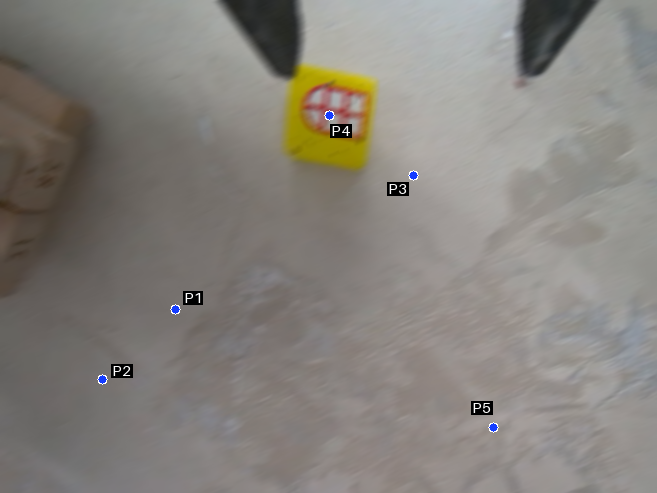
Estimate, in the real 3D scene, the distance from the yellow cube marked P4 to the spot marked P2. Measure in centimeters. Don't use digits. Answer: fourteen centimetres
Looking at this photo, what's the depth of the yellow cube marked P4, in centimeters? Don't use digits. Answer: seventeen centimetres
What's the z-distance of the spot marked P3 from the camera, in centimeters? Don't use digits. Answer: eighteen centimetres
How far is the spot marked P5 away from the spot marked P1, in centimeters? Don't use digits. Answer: fifteen centimetres
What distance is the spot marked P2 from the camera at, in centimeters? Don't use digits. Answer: twenty centimetres
